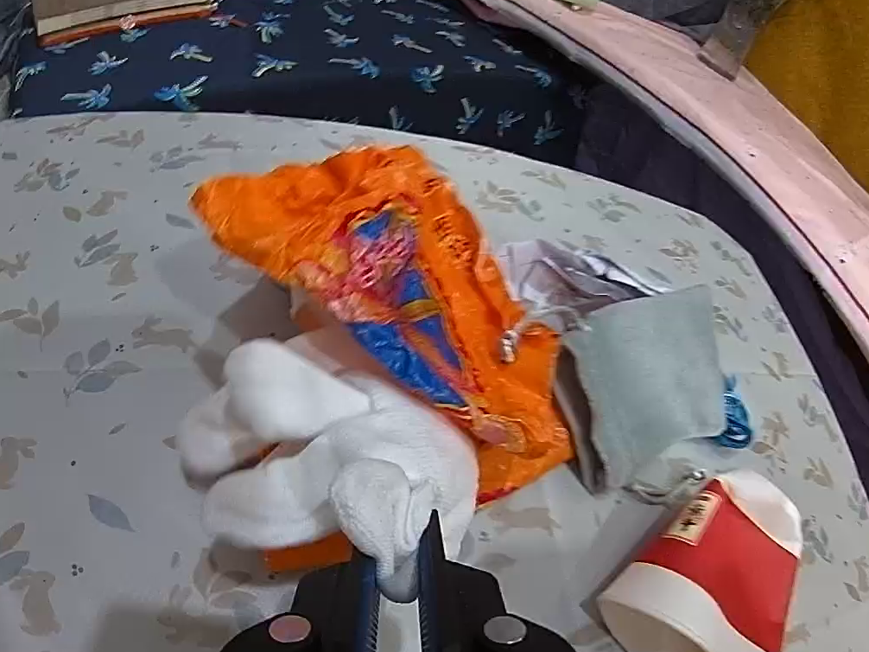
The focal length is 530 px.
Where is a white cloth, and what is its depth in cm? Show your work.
Pixel: (364, 440)
Edge pixels: (300, 543), (362, 372)
Size in the image = sqrt((362 - 300)**2 + (543 - 372)**2) = 182 px
True size ~ 4.8 cm
Depth = focal length * true size / size in the image = 530 * 4.8 / 182 = 14.0 cm
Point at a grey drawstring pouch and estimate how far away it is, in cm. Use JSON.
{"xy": [637, 386], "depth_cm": 21.4}
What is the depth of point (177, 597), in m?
0.15
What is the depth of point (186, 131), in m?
0.30
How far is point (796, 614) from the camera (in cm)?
19.4
